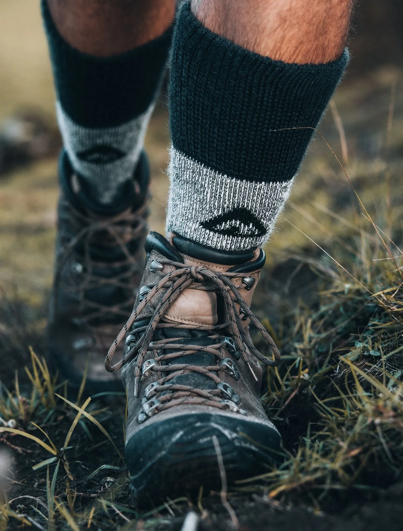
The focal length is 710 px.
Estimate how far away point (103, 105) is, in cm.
73.0
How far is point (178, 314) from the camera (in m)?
0.581
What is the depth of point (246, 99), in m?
0.524
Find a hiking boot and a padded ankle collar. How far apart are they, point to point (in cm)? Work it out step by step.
Hiking boot: pixel (194, 372), depth: about 54.9 cm
Padded ankle collar: pixel (95, 206), depth: about 77.3 cm
Difference in the image plane: about 18.4 cm
Depth difference = 77.3 - 54.9 = 22.4 cm
Total distance = sqrt(difference in the image plane^2 + depth difference^2) = sqrt(18.4^2 + 22.4^2) = 29.0 cm
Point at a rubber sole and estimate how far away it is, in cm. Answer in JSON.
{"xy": [196, 454], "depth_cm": 48.3}
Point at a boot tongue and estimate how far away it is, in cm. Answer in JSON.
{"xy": [201, 298], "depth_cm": 58.3}
